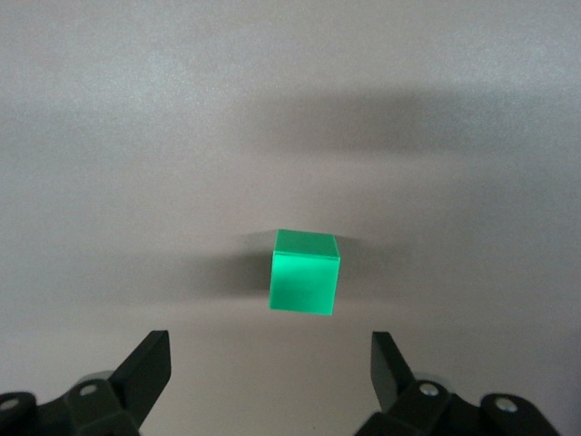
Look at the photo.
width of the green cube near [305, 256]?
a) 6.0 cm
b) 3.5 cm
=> b
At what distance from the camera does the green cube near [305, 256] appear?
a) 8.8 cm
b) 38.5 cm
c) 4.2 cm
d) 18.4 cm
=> d
